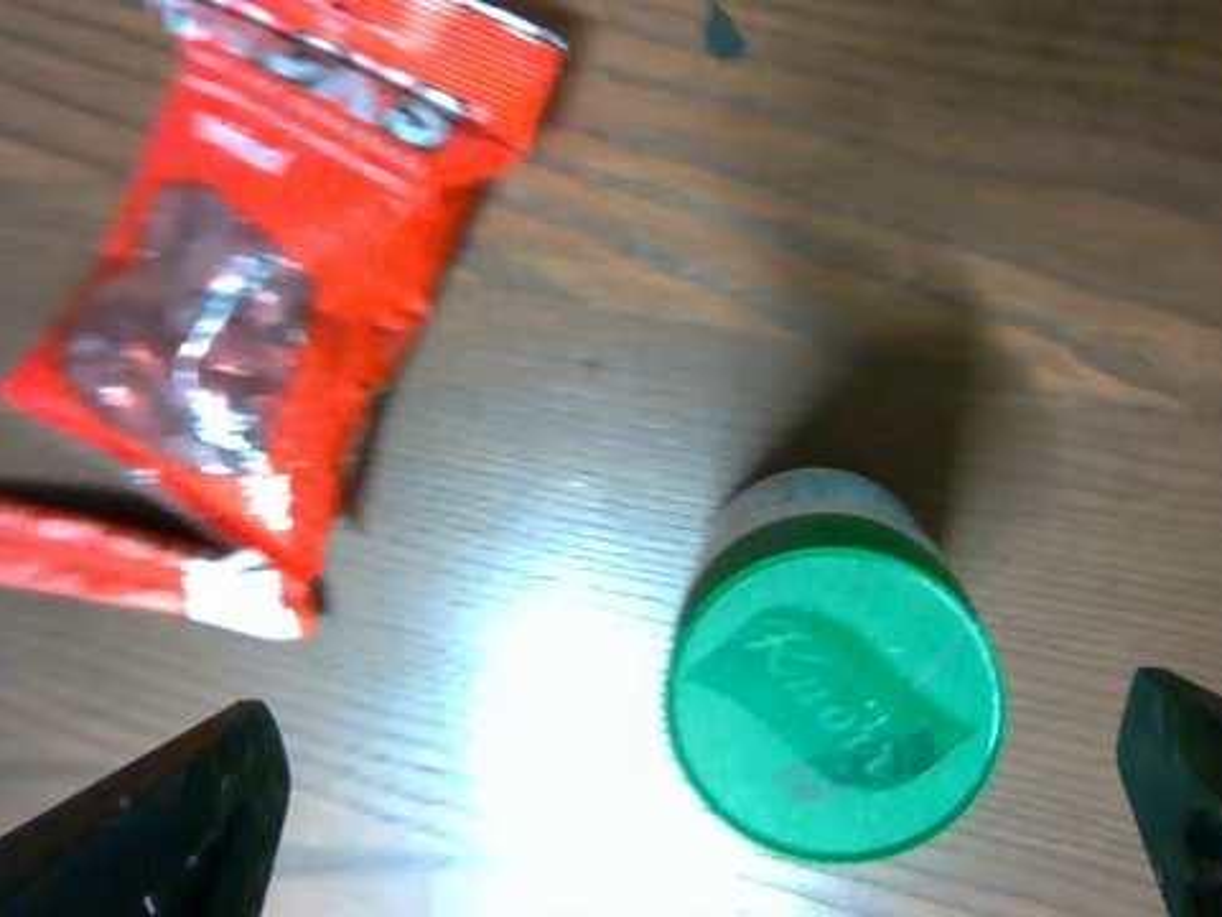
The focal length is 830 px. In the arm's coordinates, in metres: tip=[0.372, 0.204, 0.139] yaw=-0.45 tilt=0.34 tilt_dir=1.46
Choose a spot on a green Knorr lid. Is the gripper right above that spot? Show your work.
Green Knorr lid: pixel (833, 676)
Going straight down, the gripper lands at: (722, 606)
Offset right in the picture ~ 0.022 m
Offset up in the picture ~ -0.013 m
Picture right, in the arm's axes = (cos(yaw), sin(yaw)) = (cos(-0.45), sin(-0.45)) = (0.900, -0.435)
Picture up, in the arm's axes = (-sin(yaw), cos(yaw)) = (0.435, 0.900)
Move = offset right * picture right + offset up * picture up = 0.022 * (0.900, -0.435) + (-0.013) * (0.435, 0.900) = (0.014, -0.021) m
Target = tip + move = (0.372, 0.204) + (0.014, -0.021) = (0.386, 0.183) m
Length of the move = sqrt(0.014**2 + (-0.021)**2) = 0.025 m
Lined up (within 0.02 m)? 0.025 >= 0.02, so no
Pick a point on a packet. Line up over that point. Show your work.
Packet: pixel (352, 105)
Going straight down, the gripper lands at: (722, 606)
Offset right in the picture ~ -0.096 m
Offset up in the picture ~ 0.110 m
Picture right, in the arm's axes = (cos(yaw), sin(yaw)) = (cos(-0.45), sin(-0.45)) = (0.900, -0.435)
Picture up, in the arm's axes = (-sin(yaw), cos(yaw)) = (0.435, 0.900)
Move = offset right * picture right + offset up * picture up = -0.096 * (0.900, -0.435) + 0.110 * (0.435, 0.900) = (-0.039, 0.141) m
Target = tip + move = (0.372, 0.204) + (-0.039, 0.141) = (0.333, 0.345) m
Length of the move = sqrt((-0.039)**2 + 0.141**2) = 0.146 m
Already lined up (within 0.02 m)? 0.146 >= 0.02, so no
